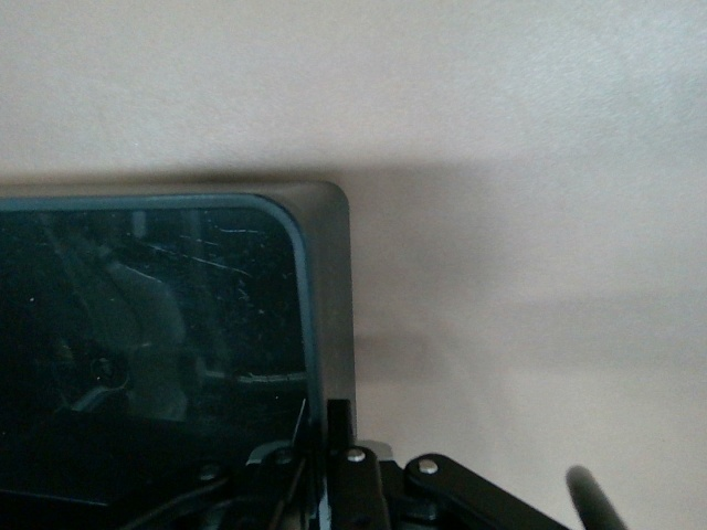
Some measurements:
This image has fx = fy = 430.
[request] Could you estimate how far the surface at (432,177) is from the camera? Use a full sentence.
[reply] The surface at (432,177) appears at a camera distance of 194 mm.
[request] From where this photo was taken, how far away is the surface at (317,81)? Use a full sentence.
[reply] The depth of the surface at (317,81) is 191 mm.
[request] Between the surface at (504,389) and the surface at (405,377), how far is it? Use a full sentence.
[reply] A string stretched from the surface at (405,377) to the surface at (504,389) would measure 50 mm.
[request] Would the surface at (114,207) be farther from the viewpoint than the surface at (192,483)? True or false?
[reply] true
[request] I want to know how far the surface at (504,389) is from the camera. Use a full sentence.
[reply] The camera sees the surface at (504,389) at a depth of 217 mm.
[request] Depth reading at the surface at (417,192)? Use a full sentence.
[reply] From the viewpoint of this photo, the surface at (417,192) is 197 mm away.
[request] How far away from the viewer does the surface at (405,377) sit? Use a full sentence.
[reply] The image puts the surface at (405,377) at a depth of 226 mm.
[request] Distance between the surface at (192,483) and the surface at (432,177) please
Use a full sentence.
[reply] The distance of the surface at (192,483) from the surface at (432,177) is about 150 mm.
